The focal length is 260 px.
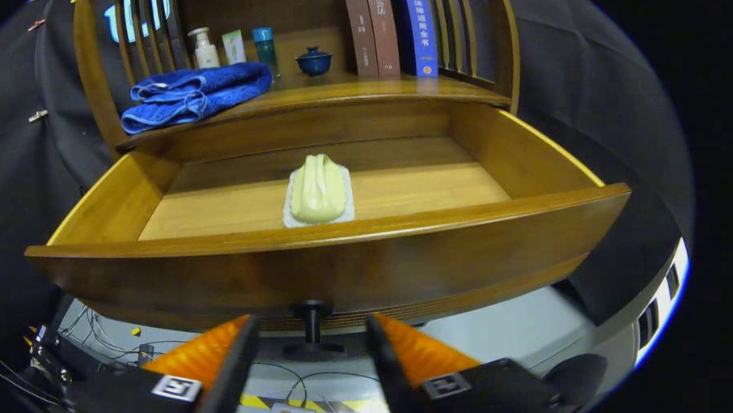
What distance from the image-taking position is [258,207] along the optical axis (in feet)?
0.976

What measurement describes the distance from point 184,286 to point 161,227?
0.226 meters

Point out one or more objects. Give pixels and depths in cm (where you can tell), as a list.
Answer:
- dark knob [313, 311]: 13.1 cm
- wooden drawer [356, 253]: 11.3 cm
- folded blue towel [194, 96]
- countertop [348, 89]: 29.9 cm
- scrub brush [319, 189]
- blue lidded cup [314, 61]: 40.5 cm

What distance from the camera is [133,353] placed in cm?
54.7

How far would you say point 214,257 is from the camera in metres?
0.101

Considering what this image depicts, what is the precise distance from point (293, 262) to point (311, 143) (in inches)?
13.57

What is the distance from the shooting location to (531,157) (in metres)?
0.236

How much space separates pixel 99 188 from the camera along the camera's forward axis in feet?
0.568

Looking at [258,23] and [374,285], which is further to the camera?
[258,23]

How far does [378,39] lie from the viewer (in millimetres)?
362

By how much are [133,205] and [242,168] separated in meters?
0.180

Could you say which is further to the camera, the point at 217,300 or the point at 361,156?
the point at 361,156

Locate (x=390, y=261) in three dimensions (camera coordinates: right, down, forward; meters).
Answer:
(0.012, 0.029, 0.120)

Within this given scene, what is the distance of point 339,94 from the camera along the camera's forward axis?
276mm

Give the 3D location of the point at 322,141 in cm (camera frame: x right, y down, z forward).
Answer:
(-6.9, -12.3, 41.8)

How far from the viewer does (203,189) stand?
0.332 metres

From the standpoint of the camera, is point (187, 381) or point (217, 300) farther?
point (217, 300)

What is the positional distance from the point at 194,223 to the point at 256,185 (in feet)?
0.340
